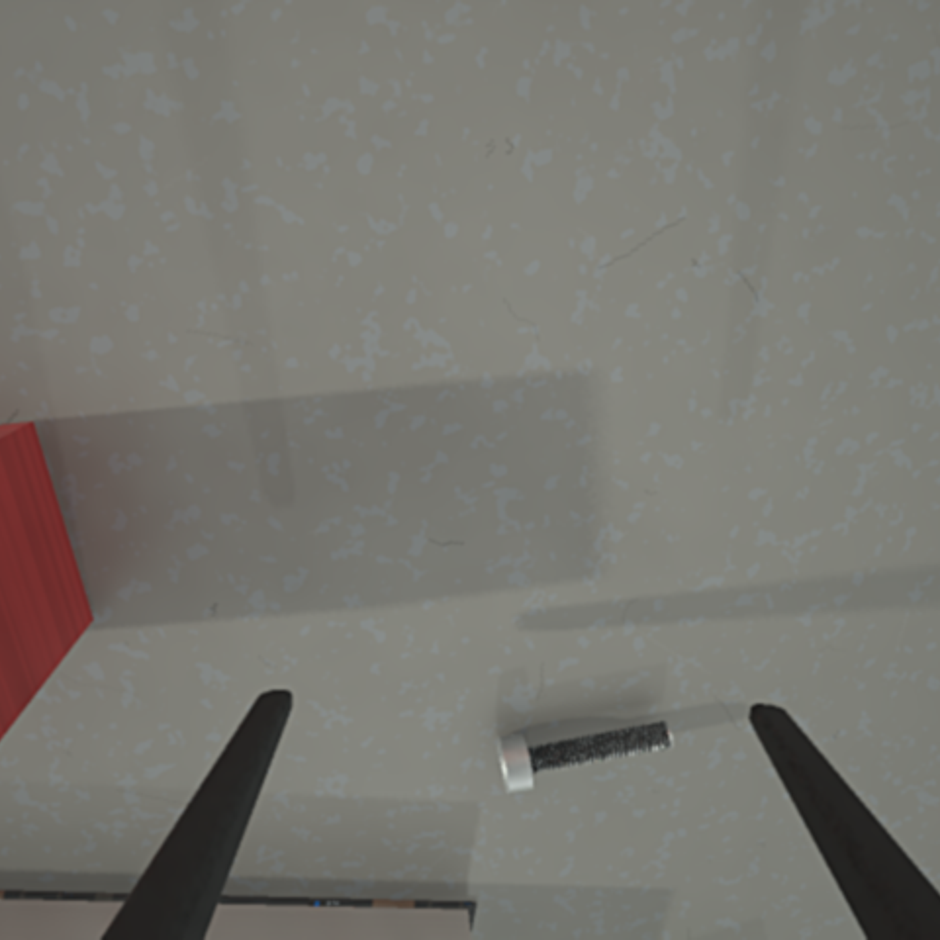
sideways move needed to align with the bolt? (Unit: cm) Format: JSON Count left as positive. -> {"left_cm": -1.3}
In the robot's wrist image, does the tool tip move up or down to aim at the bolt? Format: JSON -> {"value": "down"}
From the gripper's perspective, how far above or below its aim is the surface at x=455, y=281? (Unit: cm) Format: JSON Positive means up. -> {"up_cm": 7.1}
